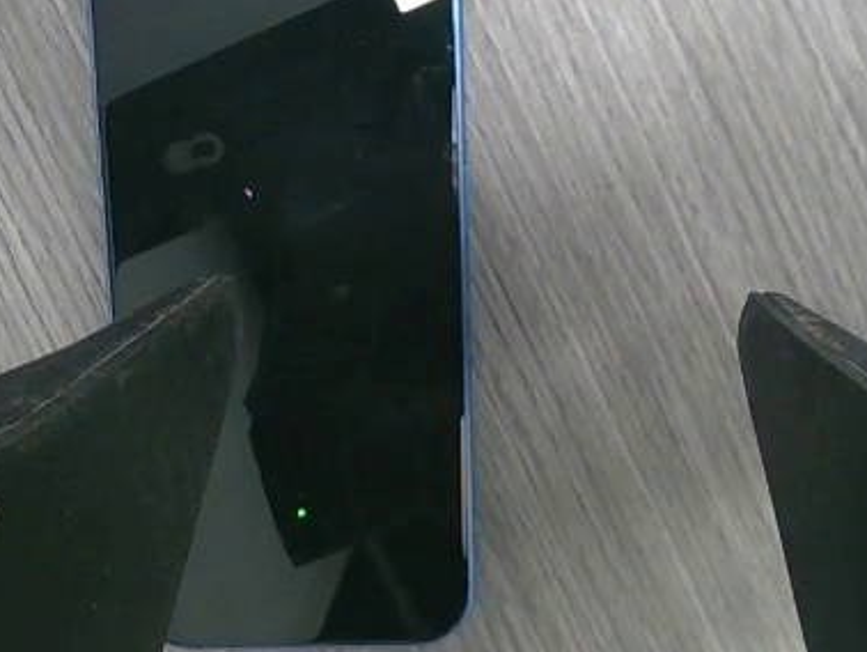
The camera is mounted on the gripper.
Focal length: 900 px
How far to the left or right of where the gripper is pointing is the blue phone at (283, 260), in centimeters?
left 4.2
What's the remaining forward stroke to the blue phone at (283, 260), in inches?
1.1
